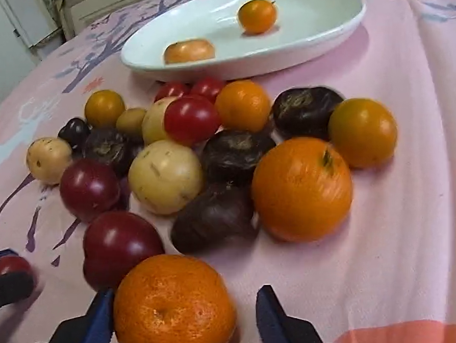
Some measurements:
### How much is the width of the red cherry tomato located at x=190, y=118? Tell me briefly.
Around 29 mm across.

### Next: the red cherry tomato located at x=190, y=118 or the tangerine located at x=175, y=315, which is closer to the camera? Answer in a sentence.
The tangerine is the nearer one.

### What's the length of the vector from the red cherry tomato located at x=190, y=118 to the tangerine located at x=175, y=315? Tell me briefly.
Roughly 105 mm in a straight line.

